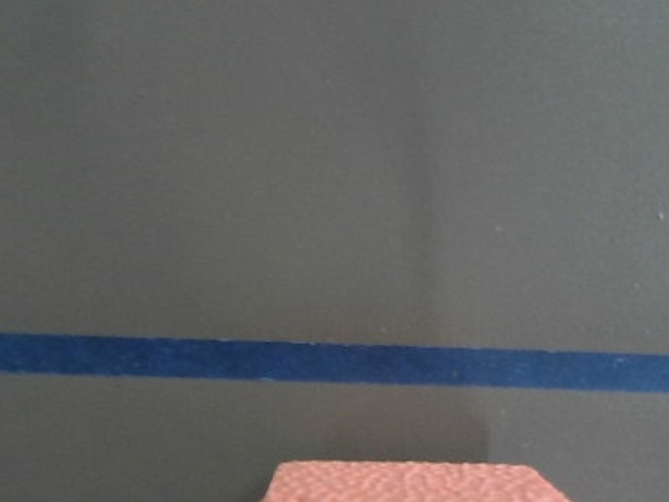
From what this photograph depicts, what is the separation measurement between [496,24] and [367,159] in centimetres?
5.0

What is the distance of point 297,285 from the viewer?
174 millimetres

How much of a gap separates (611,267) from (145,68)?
13.1 centimetres

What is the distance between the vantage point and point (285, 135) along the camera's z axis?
0.580 ft

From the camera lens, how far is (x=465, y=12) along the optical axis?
180 millimetres

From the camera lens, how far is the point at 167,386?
6.76 inches

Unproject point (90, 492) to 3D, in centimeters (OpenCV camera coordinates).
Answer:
(-6.1, 6.0, 17.0)

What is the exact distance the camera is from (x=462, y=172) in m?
0.177

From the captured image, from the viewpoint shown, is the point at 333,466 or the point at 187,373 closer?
the point at 333,466

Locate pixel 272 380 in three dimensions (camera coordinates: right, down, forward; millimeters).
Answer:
(-16, 33, 171)

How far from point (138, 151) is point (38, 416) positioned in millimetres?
70

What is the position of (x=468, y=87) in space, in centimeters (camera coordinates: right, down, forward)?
(3.5, -4.3, 17.8)

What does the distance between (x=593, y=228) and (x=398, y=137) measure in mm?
57

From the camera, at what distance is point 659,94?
0.588 feet

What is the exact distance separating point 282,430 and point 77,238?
7.1 cm

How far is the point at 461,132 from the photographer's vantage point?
6.98 inches

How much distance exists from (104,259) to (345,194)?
0.063 meters

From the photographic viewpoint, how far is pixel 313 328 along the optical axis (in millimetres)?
173

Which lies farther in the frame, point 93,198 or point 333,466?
point 93,198

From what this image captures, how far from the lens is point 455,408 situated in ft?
0.560
